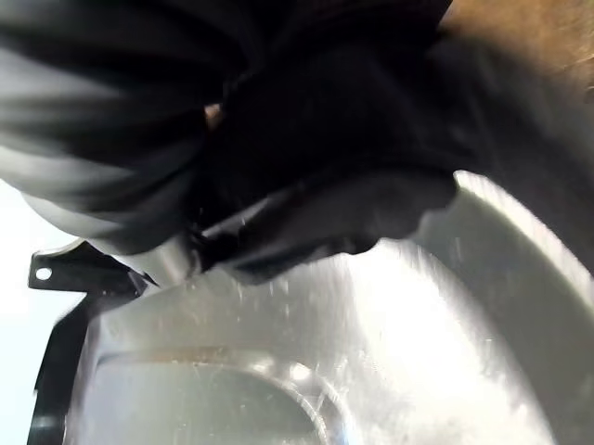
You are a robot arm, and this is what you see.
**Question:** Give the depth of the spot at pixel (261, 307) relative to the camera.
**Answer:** about 139 mm

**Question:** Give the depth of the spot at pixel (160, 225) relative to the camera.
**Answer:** about 85 mm

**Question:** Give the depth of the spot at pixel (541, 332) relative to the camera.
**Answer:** about 83 mm

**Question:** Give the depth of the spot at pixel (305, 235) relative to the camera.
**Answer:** about 88 mm

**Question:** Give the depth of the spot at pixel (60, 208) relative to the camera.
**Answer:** about 67 mm

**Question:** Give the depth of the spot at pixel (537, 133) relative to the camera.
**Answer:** about 106 mm

